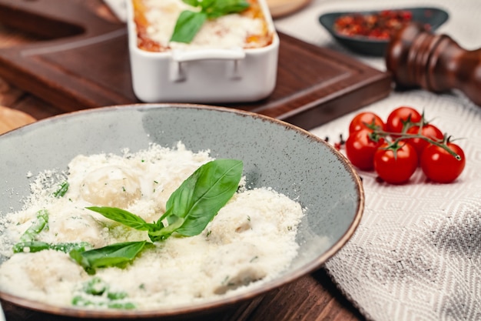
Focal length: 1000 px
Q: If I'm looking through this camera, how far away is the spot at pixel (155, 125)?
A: around 625 millimeters
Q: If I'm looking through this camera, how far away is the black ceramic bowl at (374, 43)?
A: around 859 millimeters
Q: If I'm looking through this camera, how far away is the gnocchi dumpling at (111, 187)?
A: around 566 millimeters
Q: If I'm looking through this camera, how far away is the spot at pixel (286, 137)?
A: around 593 millimeters
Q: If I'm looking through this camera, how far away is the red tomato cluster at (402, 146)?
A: around 655 millimeters
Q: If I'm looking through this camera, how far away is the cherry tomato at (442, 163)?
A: around 648 millimeters
